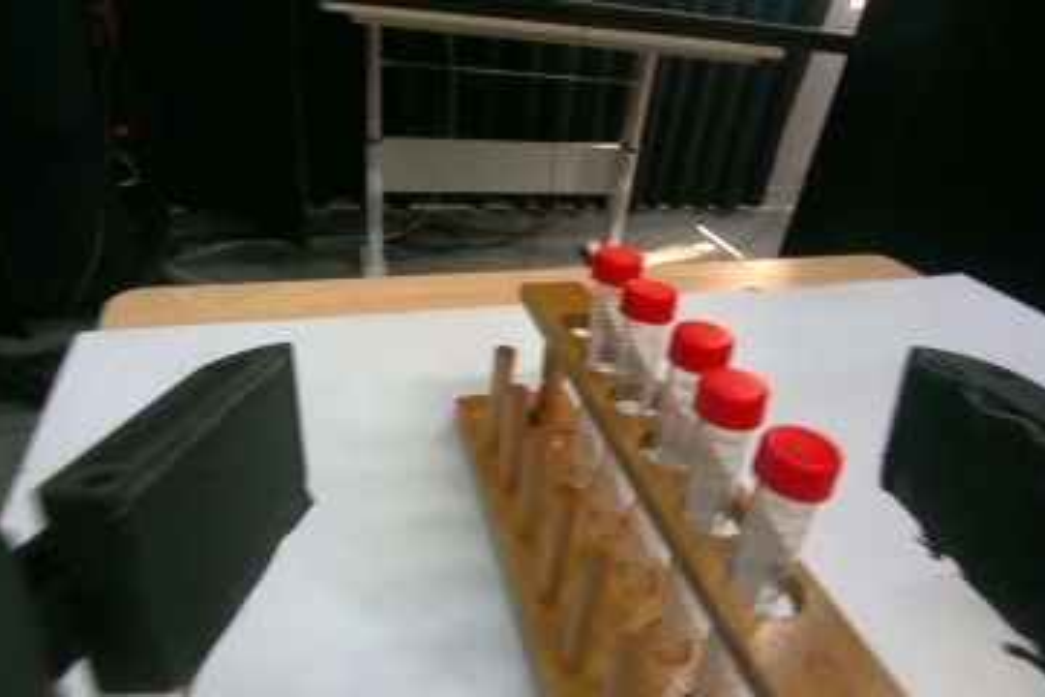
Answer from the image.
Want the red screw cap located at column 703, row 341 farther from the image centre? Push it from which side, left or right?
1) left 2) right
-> 1)
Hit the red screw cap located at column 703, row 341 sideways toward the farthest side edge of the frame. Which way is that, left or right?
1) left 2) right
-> 1)
